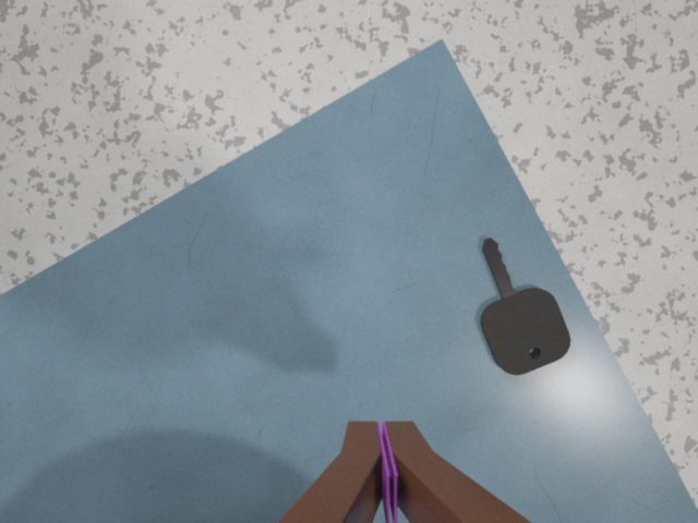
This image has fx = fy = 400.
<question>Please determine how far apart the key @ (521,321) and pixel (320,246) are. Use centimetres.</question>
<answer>7.6</answer>
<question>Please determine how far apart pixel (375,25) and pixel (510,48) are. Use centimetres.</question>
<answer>4.8</answer>
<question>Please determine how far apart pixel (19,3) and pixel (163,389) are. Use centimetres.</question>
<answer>14.6</answer>
